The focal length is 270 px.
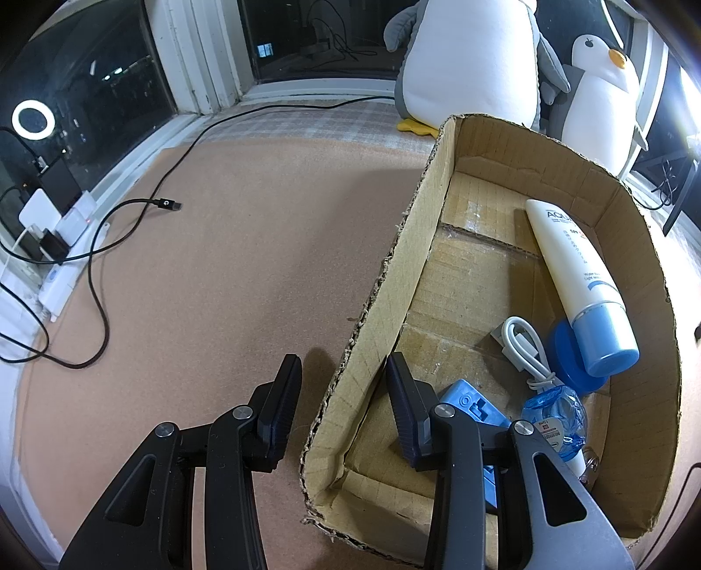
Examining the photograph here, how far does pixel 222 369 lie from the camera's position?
14.0 cm

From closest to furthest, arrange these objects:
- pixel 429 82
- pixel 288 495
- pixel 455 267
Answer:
pixel 288 495 < pixel 455 267 < pixel 429 82

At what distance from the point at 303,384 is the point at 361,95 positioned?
0.41m

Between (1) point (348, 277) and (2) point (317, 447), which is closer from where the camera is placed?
(2) point (317, 447)

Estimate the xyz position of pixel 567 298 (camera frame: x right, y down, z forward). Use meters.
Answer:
(0.122, 0.004, 0.112)

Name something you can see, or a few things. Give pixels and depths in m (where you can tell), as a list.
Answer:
- small clear bottle [556,417]
- white tube [569,268]: 0.112 m
- cardboard box [394,281]

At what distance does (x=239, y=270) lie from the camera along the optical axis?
0.577ft

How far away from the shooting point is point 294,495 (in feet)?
0.34

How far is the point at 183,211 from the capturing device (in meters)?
0.22

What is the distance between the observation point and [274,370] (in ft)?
0.46

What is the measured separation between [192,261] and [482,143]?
0.26 meters

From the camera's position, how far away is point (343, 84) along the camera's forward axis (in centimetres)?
33.9

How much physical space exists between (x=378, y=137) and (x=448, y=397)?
0.877ft

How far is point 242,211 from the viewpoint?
8.18 inches

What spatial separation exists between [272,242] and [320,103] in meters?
0.29

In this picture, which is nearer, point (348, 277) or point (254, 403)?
point (254, 403)

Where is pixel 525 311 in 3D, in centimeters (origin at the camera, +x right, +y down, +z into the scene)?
(11.1, 1.2, 13.9)

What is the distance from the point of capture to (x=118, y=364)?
142 mm
